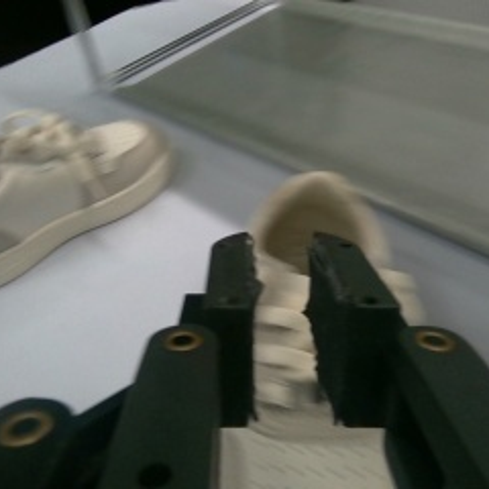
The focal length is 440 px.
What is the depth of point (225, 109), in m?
0.38
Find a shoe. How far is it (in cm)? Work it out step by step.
Location: (56, 178)
Edge pixels: (5, 121), (69, 237)
Span in pixels = √((69 − 5)² + (237 − 121)²) = 132 px
True span ≈ 7.9 cm
Depth = focal length × true span ÷ span in pixels = 440 × 7.9 ÷ 132 = 26.3 cm
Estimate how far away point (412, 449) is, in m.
0.07
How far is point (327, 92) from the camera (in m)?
0.37
